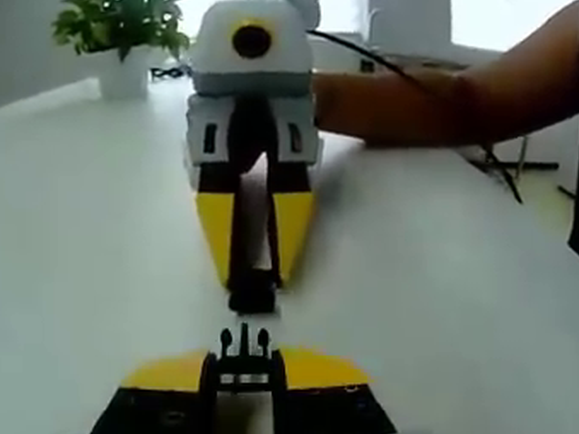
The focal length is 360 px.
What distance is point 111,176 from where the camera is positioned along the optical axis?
32.5 centimetres

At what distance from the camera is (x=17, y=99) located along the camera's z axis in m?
1.960

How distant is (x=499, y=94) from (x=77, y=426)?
1.428 ft

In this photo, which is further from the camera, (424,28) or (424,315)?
(424,28)

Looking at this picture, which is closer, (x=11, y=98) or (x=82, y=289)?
(x=82, y=289)

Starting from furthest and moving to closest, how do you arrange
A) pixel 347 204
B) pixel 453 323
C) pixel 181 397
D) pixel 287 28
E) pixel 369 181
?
pixel 369 181 → pixel 347 204 → pixel 287 28 → pixel 453 323 → pixel 181 397

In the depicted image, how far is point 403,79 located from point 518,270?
0.779 feet

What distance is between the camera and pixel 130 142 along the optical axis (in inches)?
17.04

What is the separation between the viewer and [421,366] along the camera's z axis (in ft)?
0.462

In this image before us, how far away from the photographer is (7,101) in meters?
1.941

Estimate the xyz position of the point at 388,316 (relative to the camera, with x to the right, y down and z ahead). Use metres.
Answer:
(0.049, 0.049, 0.170)

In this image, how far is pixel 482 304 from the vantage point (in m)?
0.172

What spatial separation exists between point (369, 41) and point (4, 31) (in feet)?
8.438

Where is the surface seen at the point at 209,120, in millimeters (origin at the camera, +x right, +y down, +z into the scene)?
(-51, -62, 222)

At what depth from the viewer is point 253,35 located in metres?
0.202

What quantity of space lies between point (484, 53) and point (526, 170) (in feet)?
3.266

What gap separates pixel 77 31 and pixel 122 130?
513 millimetres

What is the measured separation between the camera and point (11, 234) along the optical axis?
21.7 cm

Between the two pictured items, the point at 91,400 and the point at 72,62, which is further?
the point at 72,62

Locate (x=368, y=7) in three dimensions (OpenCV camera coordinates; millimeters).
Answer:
(557, -1328, 2038)

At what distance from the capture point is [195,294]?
0.181 meters

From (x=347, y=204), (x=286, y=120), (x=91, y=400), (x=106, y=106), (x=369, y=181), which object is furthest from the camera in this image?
(x=106, y=106)

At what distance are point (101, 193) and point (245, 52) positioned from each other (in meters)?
0.180
